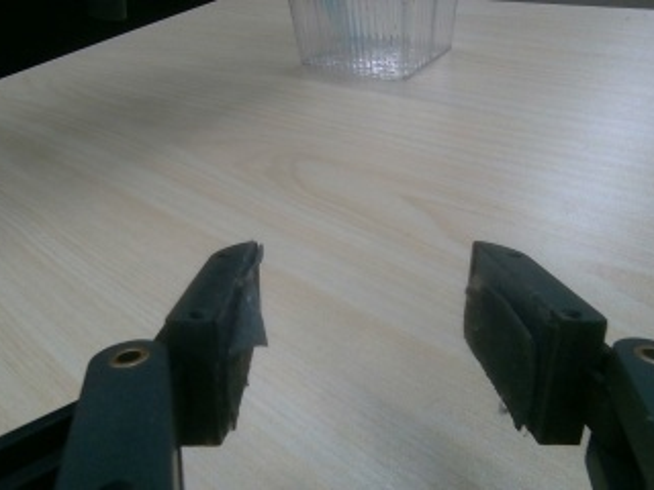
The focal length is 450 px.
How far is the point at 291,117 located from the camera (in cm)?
29.3

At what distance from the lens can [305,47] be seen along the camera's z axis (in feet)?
1.143

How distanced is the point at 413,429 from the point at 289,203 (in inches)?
4.98

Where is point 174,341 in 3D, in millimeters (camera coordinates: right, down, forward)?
(-23, 15, 68)

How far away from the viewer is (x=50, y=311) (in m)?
0.183

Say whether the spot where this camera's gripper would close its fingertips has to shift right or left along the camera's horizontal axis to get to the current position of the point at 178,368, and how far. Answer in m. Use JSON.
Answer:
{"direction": "left", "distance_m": 0.031}

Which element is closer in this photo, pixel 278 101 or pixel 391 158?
pixel 391 158

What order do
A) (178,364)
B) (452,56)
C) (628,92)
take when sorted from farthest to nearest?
(452,56), (628,92), (178,364)

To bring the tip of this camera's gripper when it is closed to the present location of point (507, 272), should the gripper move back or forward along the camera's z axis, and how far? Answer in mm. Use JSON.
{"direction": "back", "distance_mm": 28}

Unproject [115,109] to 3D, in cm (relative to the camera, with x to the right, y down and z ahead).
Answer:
(-16.1, -10.3, 33.5)

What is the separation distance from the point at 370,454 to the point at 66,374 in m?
0.112

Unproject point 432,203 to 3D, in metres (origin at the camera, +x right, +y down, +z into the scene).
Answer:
(0.050, -0.020, 0.211)

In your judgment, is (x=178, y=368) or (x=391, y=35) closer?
(x=178, y=368)

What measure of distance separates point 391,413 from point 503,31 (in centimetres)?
35.9

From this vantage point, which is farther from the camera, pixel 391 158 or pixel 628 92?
pixel 628 92

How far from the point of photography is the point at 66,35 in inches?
24.97

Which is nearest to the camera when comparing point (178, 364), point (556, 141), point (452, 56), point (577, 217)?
point (178, 364)

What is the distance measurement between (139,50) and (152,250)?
32.7cm

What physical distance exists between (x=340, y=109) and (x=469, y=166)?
0.343 feet

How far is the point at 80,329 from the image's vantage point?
17.4cm

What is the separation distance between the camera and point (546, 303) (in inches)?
2.86

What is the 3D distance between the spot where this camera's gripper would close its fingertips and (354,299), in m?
0.062

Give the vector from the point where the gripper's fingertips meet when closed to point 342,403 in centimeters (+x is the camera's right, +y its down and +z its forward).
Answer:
(-0.3, 4.4, 2.8)

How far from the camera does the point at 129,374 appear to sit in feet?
0.200

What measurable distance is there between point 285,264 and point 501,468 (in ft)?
0.358

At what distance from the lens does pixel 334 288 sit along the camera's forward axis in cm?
17.7

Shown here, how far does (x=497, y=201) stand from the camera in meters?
0.208
